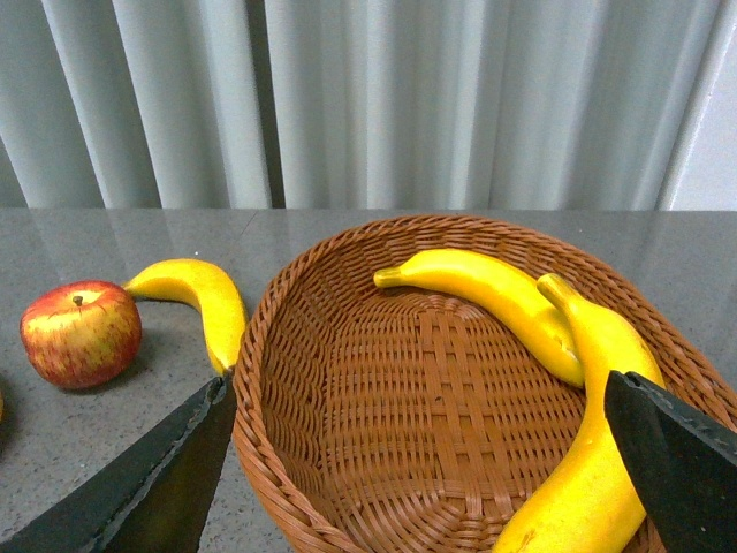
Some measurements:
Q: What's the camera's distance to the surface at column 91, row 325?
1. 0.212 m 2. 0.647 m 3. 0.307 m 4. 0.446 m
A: 3
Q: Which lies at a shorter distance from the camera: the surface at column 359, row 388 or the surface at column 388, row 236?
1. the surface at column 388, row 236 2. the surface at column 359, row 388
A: 2
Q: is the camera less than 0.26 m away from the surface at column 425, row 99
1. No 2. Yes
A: 1
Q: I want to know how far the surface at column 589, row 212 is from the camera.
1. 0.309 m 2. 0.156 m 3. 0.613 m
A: 3
